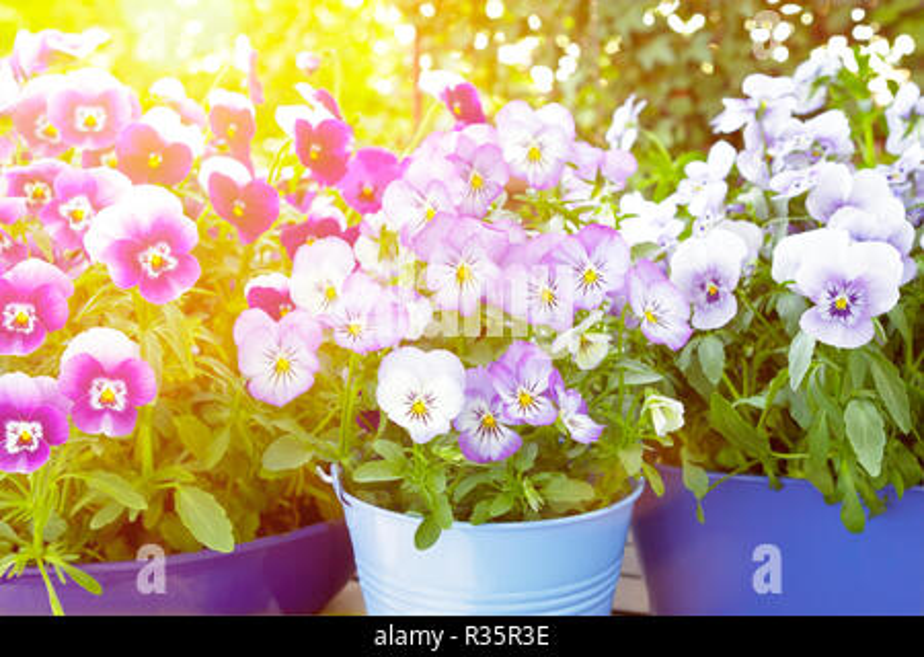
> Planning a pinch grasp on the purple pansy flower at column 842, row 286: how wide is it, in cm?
5.0 centimeters.
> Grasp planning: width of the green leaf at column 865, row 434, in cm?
1.5 centimeters.
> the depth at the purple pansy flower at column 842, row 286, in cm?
54.6 centimeters.
